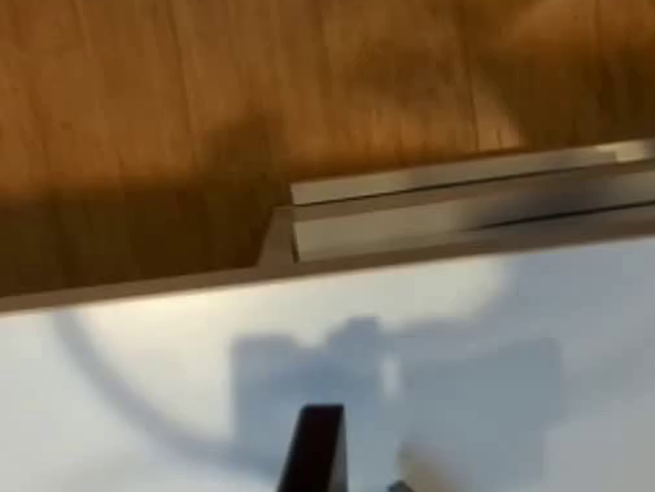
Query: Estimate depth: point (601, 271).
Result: 0.220m
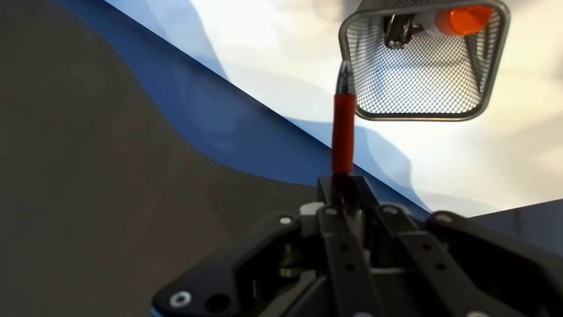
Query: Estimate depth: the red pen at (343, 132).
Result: 0.158m
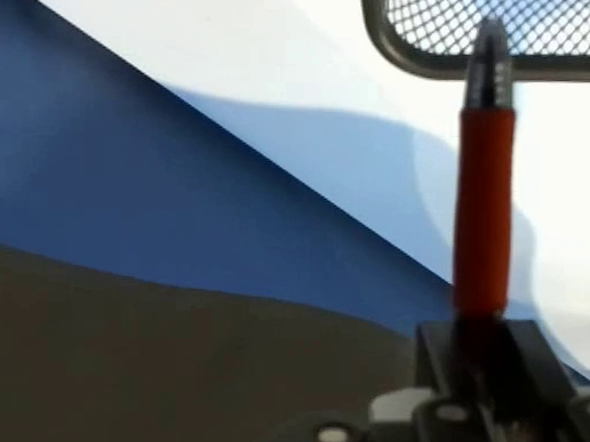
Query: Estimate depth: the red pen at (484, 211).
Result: 0.157m
